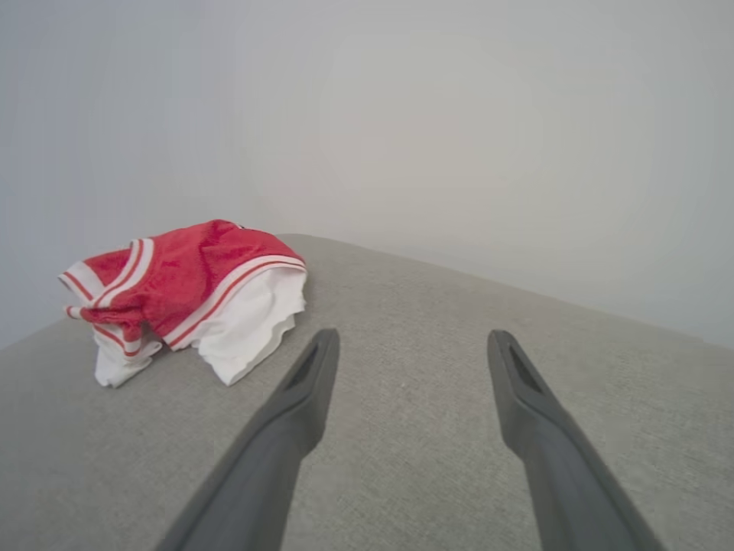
what is distance of pixel (357,100) to the camera
Use centimetres. Just the number.
57.8

I'd like to know which is nearer the camera: pixel (446,230) or pixel (326,220).
pixel (446,230)

Depth reading at pixel (514,100) in centimetres? Just the number.
43.7

Pixel (660,246) to pixel (446,230), how far in centimetres? Just the number.
28.1

Is distance camera to pixel (660,246) smaller than 90 cm? Write 1 for yes and 0 for no.
1

What is the depth value of pixel (34,66) in centimetres? Just the number.
73.5

What is the depth value of pixel (63,459) in centimetres? Just the number.
26.9

